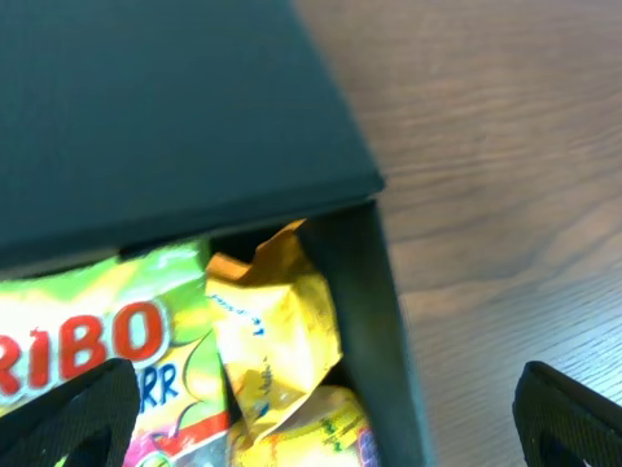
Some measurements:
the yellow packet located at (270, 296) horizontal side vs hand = Left.
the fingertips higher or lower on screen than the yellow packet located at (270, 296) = Lower.
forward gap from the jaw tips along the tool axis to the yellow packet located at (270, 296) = 5 centimeters.
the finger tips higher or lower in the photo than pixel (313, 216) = Lower.
